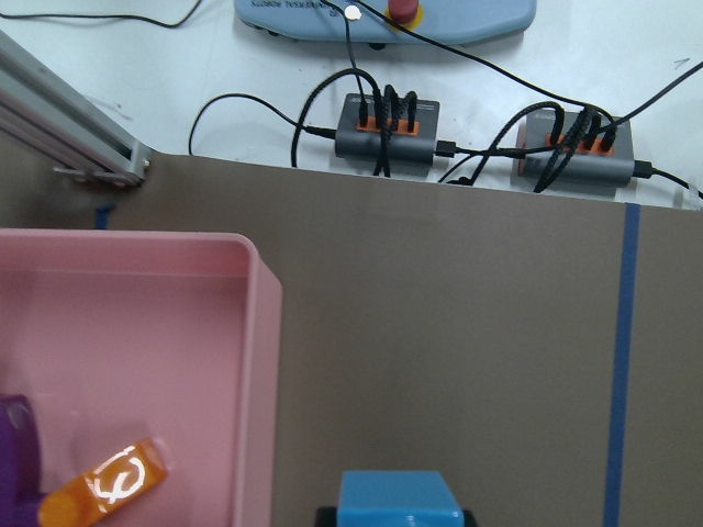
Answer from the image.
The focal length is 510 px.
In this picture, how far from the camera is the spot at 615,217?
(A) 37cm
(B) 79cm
A

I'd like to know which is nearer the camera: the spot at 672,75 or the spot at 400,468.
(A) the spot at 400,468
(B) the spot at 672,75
A

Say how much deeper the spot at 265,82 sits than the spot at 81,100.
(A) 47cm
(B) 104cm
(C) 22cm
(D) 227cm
C

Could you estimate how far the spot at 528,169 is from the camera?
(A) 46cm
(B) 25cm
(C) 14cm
A

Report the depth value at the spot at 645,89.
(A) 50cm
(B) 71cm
A

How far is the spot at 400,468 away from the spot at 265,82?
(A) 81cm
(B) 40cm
B

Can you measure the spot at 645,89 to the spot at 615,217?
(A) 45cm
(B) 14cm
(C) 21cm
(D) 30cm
C

